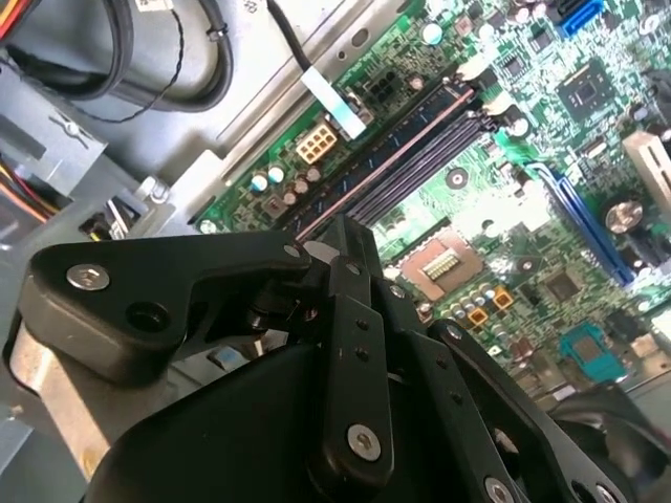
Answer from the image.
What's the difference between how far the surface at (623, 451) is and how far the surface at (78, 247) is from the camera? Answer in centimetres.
13.1
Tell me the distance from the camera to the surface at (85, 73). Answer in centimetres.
18.3
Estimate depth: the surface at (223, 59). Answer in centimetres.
19.4
